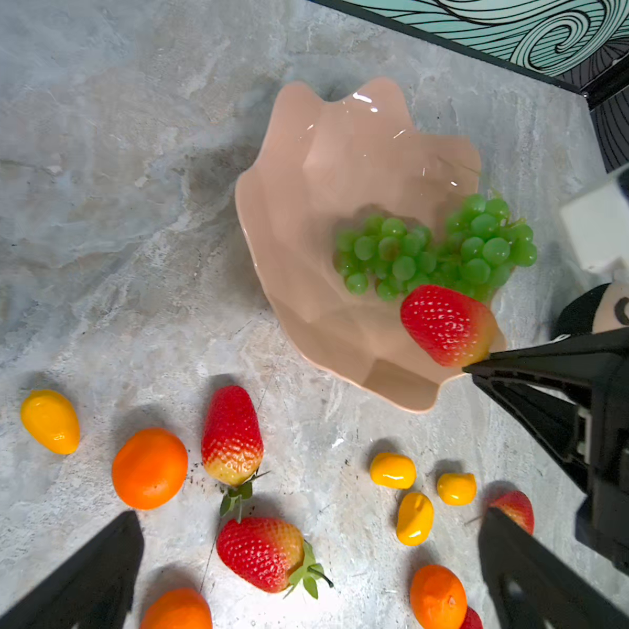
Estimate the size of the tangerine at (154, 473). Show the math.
Real size ~ 4.1 cm
Opposite edges: (125, 444), (175, 494)
Size in the image = sqrt((175 - 125)**2 + (494 - 444)**2) = 71 px
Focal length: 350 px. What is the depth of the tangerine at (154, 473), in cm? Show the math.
Depth = focal length * real size / size in the image = 350 * 4.1 / 71 = 20.2 cm
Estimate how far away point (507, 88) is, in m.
0.482
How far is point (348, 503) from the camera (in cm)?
27.8
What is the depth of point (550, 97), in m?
0.521
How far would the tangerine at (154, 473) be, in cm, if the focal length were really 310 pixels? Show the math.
Depth = focal length * real size / size in the image = 310 * 4.1 / 71 = 17.9 cm
